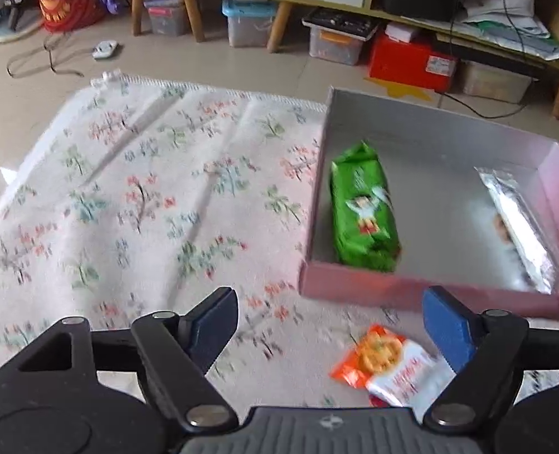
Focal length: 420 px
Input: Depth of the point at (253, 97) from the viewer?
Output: 416 millimetres.
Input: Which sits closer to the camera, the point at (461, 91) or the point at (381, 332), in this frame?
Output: The nearer one is the point at (381, 332).
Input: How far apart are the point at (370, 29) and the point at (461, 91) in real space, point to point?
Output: roughly 314 millimetres
